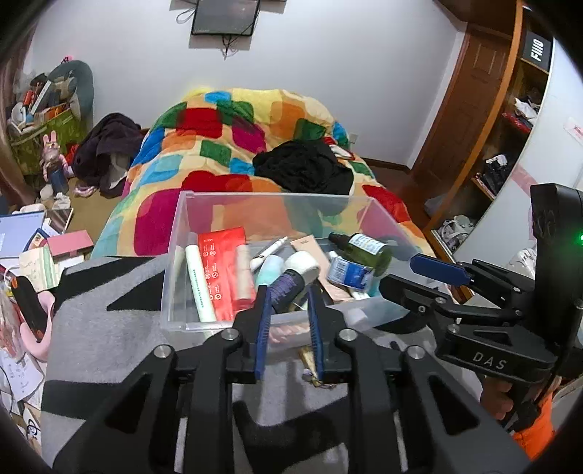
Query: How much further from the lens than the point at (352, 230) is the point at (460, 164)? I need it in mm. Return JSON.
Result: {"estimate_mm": 1211}
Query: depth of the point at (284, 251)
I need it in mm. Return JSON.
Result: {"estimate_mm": 292}
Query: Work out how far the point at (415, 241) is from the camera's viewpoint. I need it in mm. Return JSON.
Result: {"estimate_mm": 566}
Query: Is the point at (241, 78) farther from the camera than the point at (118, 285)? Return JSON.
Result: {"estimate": true}
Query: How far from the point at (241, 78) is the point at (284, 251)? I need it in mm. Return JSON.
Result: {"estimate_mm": 1523}
